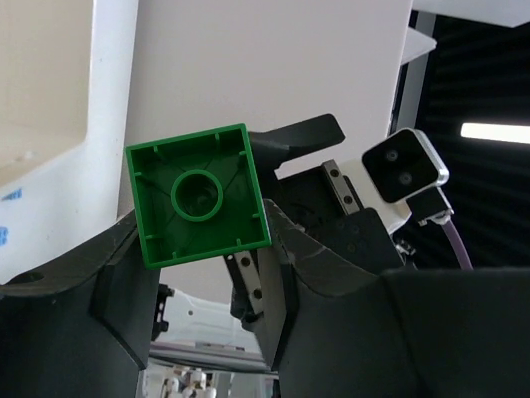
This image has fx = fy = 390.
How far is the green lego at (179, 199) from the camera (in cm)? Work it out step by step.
Real size ≈ 3.4 cm
Edge pixels: (136, 208), (258, 184)
Size in pixels = √((258 - 136)² + (208 - 184)²) = 124 px
Distance from the camera = focal length × real size / size in pixels = 390 × 3.4 / 124 = 10.7 cm
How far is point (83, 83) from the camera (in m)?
0.298
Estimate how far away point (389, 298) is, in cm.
3.7
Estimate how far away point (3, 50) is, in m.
0.289
